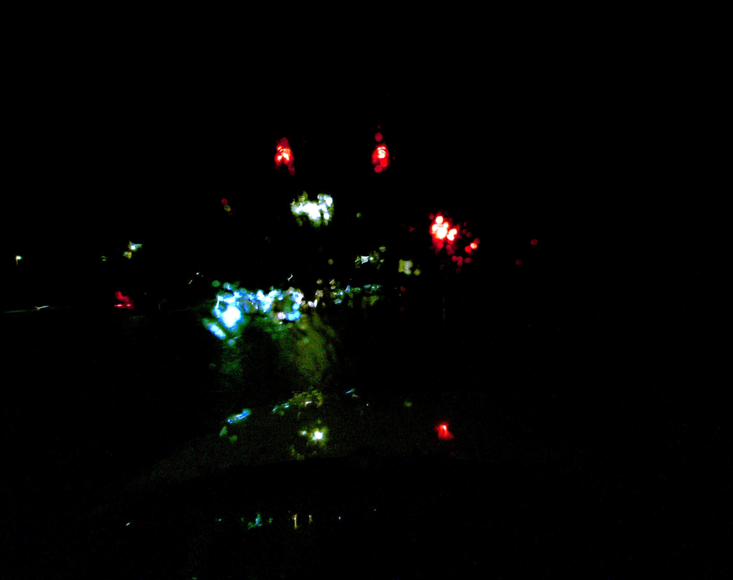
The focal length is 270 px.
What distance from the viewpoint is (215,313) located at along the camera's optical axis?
24670 mm

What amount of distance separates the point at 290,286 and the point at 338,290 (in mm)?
37669

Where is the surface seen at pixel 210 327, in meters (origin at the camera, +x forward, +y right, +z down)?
(11.51, -6.76, 1.60)

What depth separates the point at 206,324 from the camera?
1277cm

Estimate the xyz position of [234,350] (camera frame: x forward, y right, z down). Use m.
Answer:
(7.01, -3.51, 1.57)

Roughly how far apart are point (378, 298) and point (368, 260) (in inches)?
389

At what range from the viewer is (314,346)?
747 centimetres

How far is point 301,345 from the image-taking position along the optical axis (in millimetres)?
7610

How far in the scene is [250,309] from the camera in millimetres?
18950

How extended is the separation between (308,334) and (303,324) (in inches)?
101

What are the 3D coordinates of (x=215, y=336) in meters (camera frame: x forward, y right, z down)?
(9.16, -5.23, 1.58)

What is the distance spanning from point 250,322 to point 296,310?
312 cm

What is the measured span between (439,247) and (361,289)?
4366 cm

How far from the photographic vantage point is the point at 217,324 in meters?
12.6

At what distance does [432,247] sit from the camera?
9.78m

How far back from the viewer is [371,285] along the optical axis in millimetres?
70759

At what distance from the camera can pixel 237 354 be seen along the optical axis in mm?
6609
